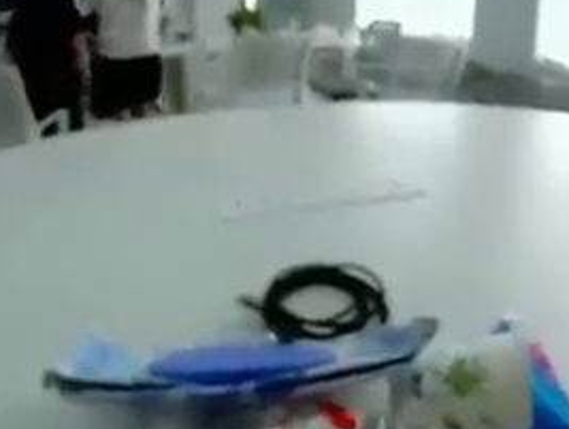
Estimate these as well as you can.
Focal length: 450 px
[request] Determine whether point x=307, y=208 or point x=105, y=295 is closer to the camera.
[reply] point x=105, y=295
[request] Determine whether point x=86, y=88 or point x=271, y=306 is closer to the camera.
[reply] point x=271, y=306
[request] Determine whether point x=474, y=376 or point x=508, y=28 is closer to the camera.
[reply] point x=474, y=376
